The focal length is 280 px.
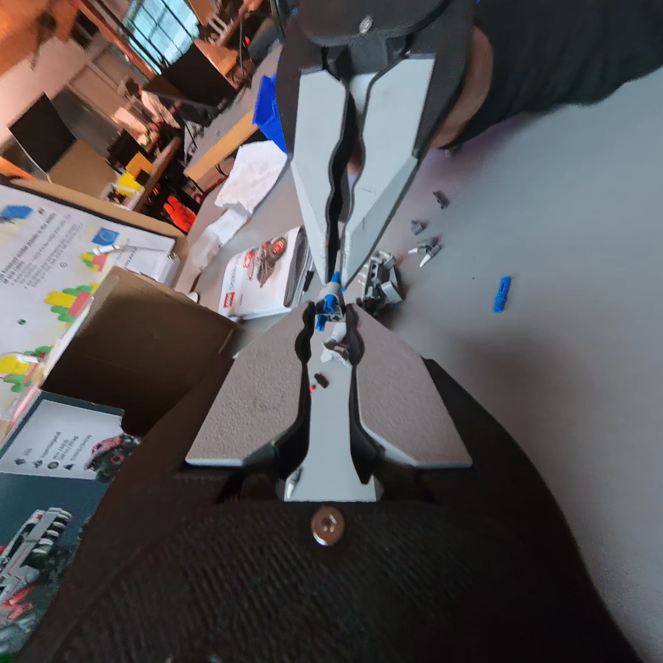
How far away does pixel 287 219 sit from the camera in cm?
40.7

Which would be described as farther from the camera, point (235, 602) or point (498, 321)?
point (498, 321)

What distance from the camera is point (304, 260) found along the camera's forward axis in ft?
1.047

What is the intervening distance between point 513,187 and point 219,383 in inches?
9.51

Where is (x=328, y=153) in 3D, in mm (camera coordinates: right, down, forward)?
(-2, -85, 133)

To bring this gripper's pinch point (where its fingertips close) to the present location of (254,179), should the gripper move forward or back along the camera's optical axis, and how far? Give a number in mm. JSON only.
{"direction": "forward", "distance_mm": 399}

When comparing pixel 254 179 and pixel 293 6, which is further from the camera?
pixel 293 6

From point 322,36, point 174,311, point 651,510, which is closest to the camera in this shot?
point 651,510

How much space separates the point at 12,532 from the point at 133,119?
5821 mm

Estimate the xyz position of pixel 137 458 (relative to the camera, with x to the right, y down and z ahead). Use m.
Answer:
(-0.045, 0.029, 0.064)

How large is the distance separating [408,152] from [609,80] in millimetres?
188

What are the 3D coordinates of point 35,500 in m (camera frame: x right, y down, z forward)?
(-0.214, 0.122, 0.201)

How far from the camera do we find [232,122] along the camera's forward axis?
0.641 metres

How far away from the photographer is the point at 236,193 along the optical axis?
1.875ft

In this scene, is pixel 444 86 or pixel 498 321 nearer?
pixel 444 86

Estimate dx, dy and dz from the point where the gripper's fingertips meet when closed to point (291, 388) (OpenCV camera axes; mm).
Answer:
(-12, 32, -69)

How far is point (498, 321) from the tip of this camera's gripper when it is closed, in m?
0.105

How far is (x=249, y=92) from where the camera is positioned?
0.672 m

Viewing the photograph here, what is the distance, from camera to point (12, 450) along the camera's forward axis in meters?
0.186

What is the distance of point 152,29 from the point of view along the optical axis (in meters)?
4.876

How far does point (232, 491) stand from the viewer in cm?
6.1

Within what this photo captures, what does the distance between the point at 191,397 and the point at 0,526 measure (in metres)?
0.250

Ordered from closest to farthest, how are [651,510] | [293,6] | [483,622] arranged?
[483,622]
[651,510]
[293,6]

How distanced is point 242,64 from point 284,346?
1.146 meters

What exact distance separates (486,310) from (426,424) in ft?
0.442

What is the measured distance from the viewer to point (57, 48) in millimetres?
4894

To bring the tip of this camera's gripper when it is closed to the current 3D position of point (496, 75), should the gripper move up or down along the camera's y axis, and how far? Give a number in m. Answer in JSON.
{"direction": "up", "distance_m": 0.156}
